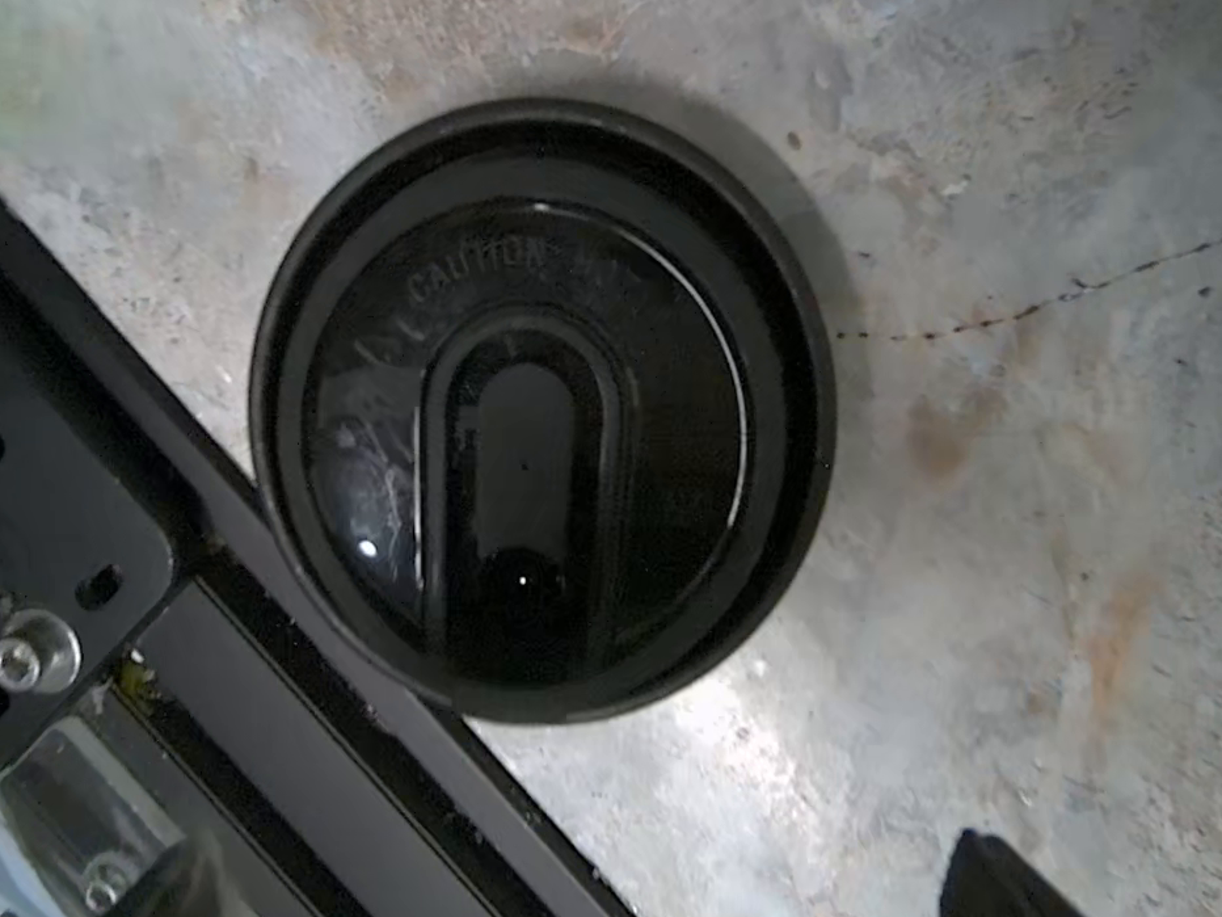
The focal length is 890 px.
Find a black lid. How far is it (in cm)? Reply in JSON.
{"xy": [540, 387], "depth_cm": 11.9}
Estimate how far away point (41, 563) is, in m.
0.159
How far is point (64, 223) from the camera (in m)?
0.161
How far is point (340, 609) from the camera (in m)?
0.128
